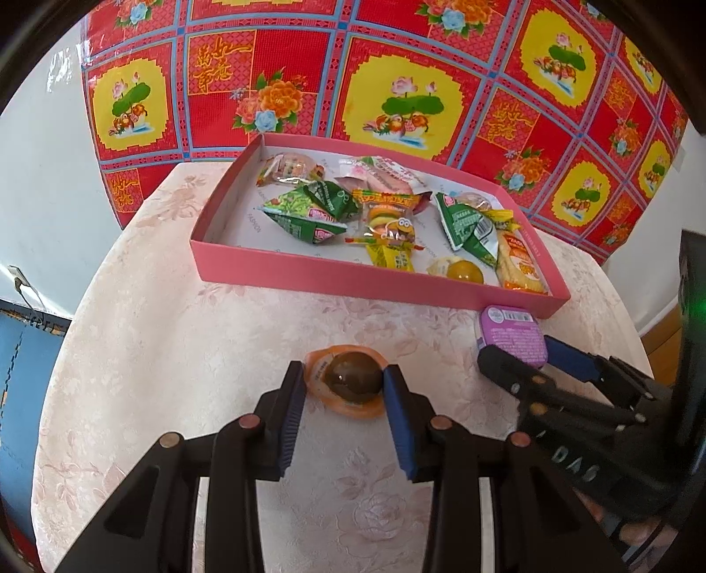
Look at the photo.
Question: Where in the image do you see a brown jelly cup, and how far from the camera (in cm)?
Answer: (353, 379), 11.3 cm

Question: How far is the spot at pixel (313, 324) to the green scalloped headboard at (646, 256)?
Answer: There isn't a green scalloped headboard in this view.

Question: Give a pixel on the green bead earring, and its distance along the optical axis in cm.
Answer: I can't find the green bead earring in this picture.

